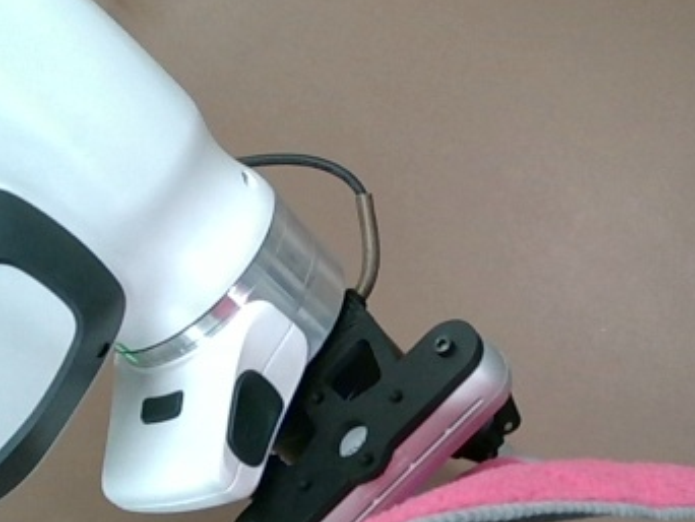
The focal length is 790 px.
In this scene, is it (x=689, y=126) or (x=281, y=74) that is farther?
(x=281, y=74)

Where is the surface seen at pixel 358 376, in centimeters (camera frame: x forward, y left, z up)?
(30.7, -0.5, -4.6)

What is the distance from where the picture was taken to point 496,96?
2.051ft

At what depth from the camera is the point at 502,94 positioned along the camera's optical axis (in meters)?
0.624

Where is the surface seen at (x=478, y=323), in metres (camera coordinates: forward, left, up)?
(0.584, -0.099, -0.048)

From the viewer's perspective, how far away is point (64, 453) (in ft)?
2.239

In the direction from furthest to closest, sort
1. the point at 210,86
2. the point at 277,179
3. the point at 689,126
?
the point at 210,86
the point at 277,179
the point at 689,126

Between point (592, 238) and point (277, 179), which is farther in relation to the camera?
point (277, 179)

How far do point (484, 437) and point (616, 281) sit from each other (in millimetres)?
310

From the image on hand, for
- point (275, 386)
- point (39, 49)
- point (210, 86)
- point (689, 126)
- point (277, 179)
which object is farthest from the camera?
point (210, 86)

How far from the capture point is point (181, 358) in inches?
11.09

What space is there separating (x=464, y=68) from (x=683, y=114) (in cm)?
17.6

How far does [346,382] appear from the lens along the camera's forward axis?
1.003 ft

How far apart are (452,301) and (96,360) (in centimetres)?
38.5

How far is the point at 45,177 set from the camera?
0.240m

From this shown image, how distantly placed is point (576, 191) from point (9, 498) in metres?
0.541

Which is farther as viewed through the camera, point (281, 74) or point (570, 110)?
point (281, 74)

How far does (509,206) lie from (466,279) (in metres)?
0.065

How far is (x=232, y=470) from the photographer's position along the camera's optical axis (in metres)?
0.259

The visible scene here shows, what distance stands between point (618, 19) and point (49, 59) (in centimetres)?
48.8

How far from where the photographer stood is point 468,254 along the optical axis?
60.1 centimetres

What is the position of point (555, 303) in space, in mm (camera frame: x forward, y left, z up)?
(567, -153, -31)

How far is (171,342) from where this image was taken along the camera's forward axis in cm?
27.9
